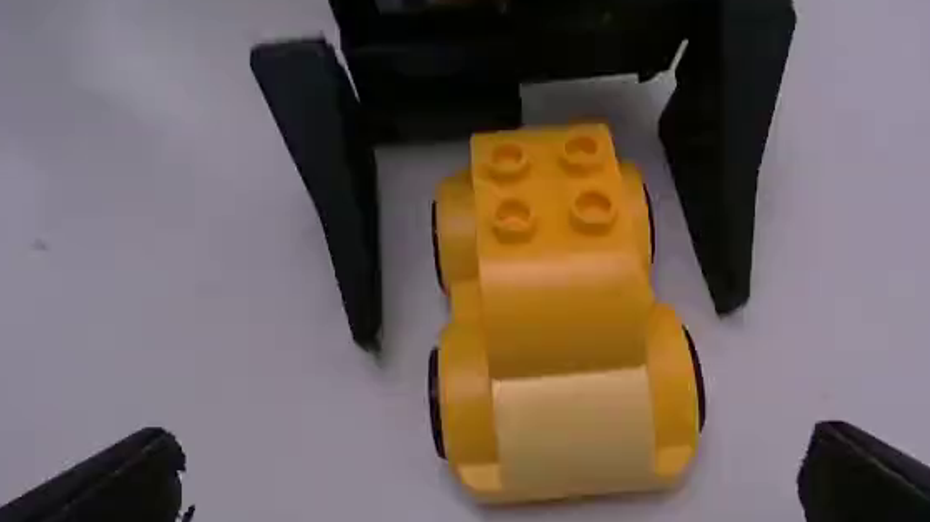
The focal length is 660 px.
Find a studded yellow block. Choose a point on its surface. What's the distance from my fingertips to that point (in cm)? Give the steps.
Where the fingertips would meet: pixel (495, 464), depth ≈ 9.5 cm
Studded yellow block: pixel (567, 387), depth ≈ 13.0 cm
Ahead = object depth − fingertip depth = 13.0 − 9.5 = 3.5 cm
Right of the fingertips ≈ 1.5 cm
Down from the fingertips ≈ -0.2 cm
Total distance = √(ahead² + right² + down²) = √(3.5² + 1.5² + (-0.2)²) = 3.8 cm
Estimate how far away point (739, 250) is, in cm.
16.8
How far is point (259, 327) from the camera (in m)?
0.18
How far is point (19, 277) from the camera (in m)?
0.20
